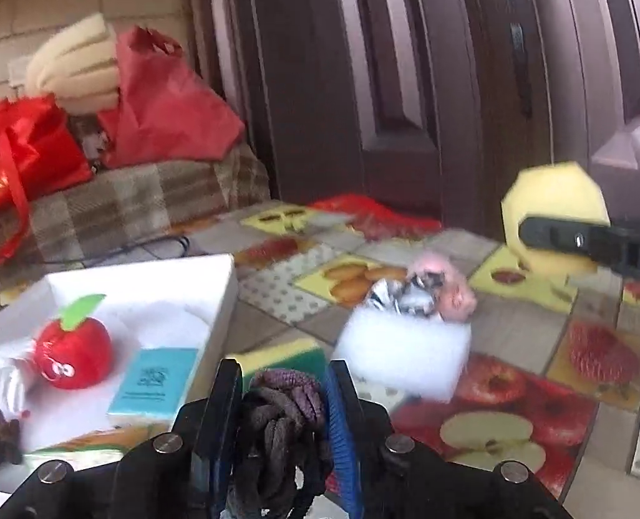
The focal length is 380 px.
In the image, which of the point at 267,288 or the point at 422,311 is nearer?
the point at 422,311

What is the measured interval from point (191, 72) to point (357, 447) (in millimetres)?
864

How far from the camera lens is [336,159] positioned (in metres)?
0.983

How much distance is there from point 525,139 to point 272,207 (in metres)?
0.474

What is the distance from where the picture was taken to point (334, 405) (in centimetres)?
9.7

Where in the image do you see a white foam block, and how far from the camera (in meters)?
(401,357), 0.237 meters

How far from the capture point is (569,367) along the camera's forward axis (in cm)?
23.7

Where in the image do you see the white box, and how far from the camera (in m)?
[186, 279], 0.392 m

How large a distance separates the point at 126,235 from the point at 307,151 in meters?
0.486

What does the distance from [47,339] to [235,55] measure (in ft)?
2.790

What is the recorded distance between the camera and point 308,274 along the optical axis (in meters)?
0.438

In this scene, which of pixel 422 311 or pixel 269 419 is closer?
pixel 269 419

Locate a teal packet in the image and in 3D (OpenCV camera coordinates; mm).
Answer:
(155,385), at (-101, 78, 213)

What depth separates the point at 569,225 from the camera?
0.170 m

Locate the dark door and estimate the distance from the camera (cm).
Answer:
(410, 61), 73.4 cm

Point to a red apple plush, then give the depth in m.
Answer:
(73, 351), 0.233 m

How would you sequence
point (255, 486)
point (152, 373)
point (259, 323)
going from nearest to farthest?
point (255, 486), point (152, 373), point (259, 323)

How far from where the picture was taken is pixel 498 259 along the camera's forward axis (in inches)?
16.61

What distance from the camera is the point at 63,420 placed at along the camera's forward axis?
0.695 ft

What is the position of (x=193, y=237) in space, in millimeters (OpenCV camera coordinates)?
(-210, -38, 613)

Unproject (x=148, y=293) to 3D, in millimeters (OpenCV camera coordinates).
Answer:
(-189, 37, 393)

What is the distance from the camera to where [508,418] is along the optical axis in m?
0.204

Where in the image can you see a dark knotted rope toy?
(282, 460)
